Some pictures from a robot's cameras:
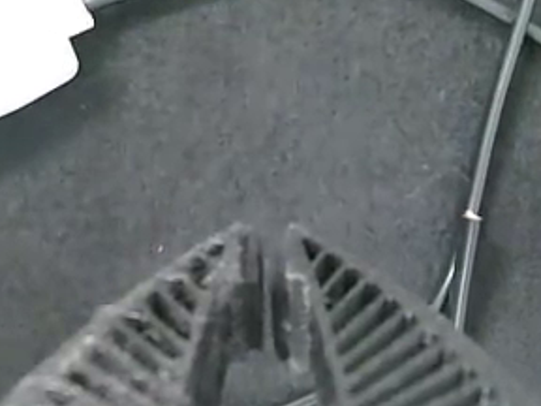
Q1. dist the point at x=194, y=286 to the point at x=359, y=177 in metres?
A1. It's about 0.077 metres.

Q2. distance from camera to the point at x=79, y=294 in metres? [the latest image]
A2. 0.198 metres or so.

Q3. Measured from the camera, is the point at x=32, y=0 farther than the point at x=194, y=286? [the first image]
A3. Yes.

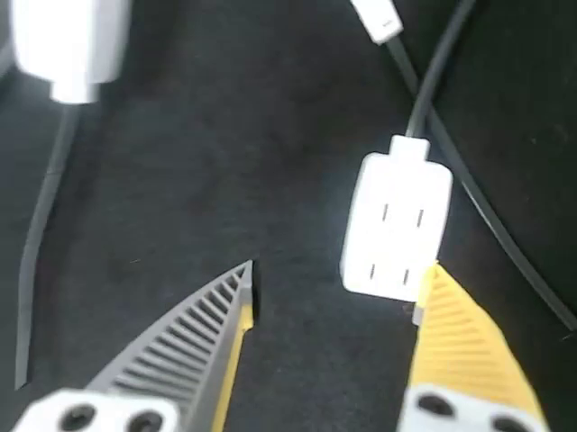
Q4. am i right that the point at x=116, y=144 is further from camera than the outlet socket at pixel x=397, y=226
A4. Yes.

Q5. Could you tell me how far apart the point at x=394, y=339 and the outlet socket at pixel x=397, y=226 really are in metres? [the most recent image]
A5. Looks like 0.059 metres.

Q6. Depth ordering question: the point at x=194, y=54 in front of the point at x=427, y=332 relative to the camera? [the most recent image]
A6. No.

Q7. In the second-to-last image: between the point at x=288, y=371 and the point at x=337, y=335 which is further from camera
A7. Farther: the point at x=288, y=371

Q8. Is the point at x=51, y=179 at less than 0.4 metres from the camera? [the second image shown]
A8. Yes.

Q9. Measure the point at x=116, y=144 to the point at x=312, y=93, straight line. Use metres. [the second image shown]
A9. roughly 0.079 metres

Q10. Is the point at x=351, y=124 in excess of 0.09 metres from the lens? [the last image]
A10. Yes.

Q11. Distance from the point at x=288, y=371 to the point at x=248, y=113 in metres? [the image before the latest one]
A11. About 0.058 metres.

